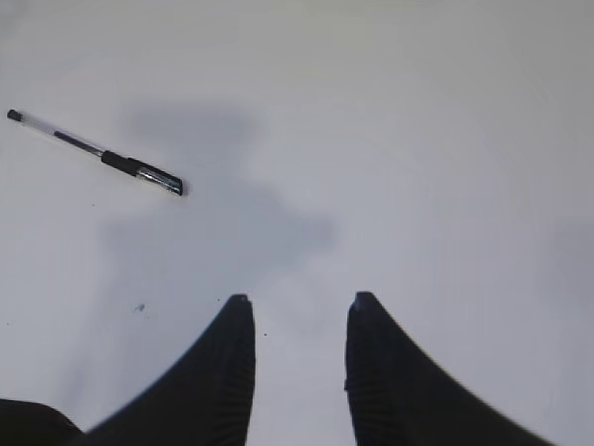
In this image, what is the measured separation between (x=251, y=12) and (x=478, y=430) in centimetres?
42.7

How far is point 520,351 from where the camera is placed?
380 millimetres

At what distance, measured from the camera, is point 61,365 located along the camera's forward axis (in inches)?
14.04

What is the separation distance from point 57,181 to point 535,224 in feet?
1.265

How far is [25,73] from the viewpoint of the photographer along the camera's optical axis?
0.402m

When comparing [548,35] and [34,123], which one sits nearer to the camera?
[34,123]

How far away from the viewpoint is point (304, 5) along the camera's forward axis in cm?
43.5

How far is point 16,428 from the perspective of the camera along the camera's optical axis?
346 millimetres

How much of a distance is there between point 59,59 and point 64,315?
0.209 metres

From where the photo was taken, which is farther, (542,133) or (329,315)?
(542,133)

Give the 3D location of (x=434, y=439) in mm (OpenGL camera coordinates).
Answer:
(18, -28, -64)

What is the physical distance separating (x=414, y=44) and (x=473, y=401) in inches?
16.26

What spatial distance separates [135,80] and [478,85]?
296mm

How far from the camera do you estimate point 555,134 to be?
423mm

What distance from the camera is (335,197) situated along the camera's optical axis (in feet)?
1.303

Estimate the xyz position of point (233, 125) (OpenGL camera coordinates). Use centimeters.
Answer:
(-5.3, 8.1, -40.5)

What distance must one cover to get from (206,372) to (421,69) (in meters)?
0.402

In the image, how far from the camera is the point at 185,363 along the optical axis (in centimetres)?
8.6

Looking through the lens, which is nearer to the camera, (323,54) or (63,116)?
(63,116)

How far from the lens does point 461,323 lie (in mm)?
382

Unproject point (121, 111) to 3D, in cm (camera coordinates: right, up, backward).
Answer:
(-14.3, 9.2, -40.1)
